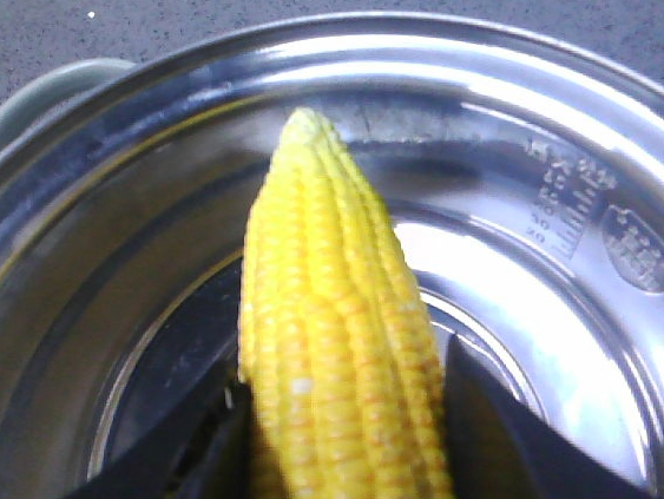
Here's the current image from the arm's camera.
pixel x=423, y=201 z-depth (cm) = 21
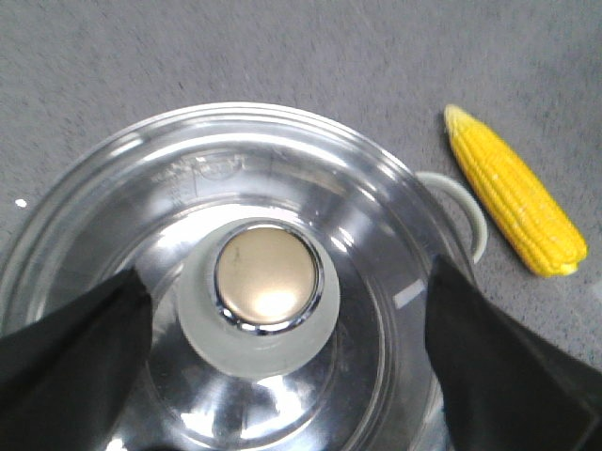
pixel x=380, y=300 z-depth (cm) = 29
